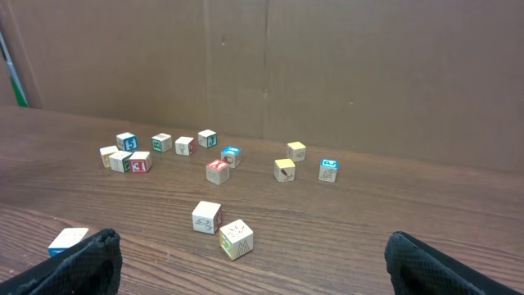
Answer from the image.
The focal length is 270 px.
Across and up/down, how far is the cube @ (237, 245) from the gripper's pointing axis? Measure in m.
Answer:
Shift 0.027 m to the left and 0.164 m down.
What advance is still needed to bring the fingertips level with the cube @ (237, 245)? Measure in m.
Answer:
Roughly 0.163 m.
